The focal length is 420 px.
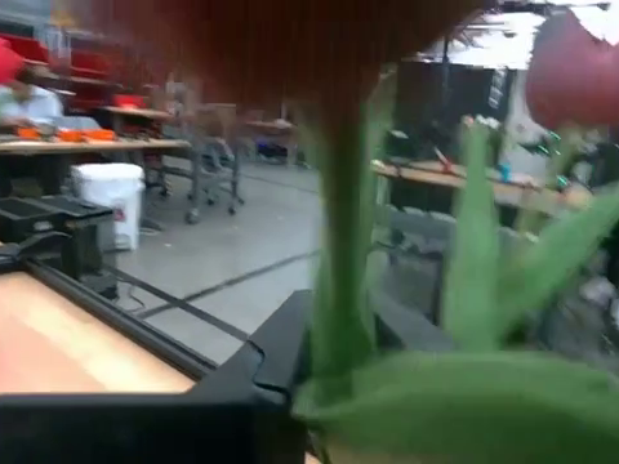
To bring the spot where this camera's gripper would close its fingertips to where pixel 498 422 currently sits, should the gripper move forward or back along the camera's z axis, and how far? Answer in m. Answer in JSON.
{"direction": "back", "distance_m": 0.061}

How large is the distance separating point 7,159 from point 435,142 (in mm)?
2921

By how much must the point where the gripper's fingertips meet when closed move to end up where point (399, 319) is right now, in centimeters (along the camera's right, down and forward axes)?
(1.0, -0.1, -2.2)

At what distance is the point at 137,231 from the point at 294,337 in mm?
3331

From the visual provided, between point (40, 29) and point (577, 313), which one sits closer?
point (577, 313)

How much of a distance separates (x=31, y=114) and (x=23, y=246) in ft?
10.09

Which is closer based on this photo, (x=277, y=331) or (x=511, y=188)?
(x=277, y=331)

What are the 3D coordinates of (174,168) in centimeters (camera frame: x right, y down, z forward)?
(-139.0, -65.7, 427.0)

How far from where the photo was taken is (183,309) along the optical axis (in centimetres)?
229.1

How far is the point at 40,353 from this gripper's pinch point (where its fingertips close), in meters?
0.47

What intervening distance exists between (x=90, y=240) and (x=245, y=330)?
95.3 centimetres

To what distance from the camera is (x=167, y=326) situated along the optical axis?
6.939 ft

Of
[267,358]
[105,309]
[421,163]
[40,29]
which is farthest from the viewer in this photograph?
[40,29]

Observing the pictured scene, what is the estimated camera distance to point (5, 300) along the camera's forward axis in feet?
1.80

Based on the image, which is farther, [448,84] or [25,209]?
[448,84]

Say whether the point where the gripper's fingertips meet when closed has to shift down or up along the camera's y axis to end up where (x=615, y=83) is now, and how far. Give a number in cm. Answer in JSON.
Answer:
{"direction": "up", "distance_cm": 7.0}

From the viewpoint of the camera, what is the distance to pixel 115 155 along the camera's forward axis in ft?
10.79

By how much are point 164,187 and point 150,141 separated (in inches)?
45.62

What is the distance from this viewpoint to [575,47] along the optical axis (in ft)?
0.49

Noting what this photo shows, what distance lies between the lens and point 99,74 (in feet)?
13.49

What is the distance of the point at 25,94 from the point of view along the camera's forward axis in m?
3.11

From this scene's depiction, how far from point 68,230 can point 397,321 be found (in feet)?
7.58

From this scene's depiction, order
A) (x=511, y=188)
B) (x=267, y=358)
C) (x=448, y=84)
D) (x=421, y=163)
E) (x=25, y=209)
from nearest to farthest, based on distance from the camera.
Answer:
(x=267, y=358), (x=25, y=209), (x=511, y=188), (x=421, y=163), (x=448, y=84)

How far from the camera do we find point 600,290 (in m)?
2.94

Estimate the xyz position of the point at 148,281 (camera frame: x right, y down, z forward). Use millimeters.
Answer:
(-1009, 312, 2593)

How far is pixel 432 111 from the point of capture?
3.23 m

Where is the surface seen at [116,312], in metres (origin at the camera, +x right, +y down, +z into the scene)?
(-0.247, 0.103, 0.526)
